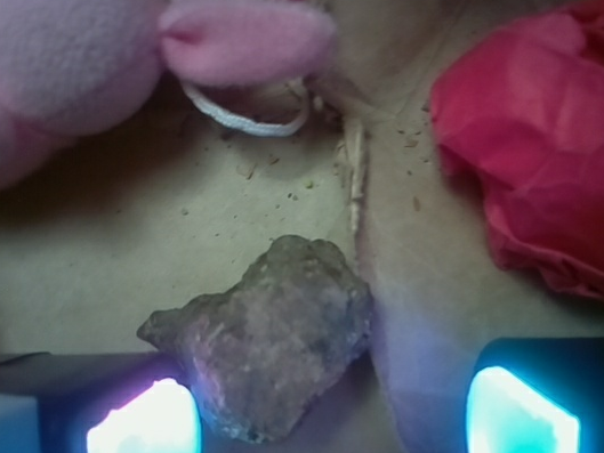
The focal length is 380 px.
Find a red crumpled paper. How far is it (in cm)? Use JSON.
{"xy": [576, 137], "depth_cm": 4.7}
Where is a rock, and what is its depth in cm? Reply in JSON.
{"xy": [266, 347], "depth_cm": 6.1}
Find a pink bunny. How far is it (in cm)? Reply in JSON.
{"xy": [50, 67], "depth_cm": 5.5}
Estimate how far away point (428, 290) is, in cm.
7.6
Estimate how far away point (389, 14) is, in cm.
7.9
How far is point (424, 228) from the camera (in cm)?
7.7
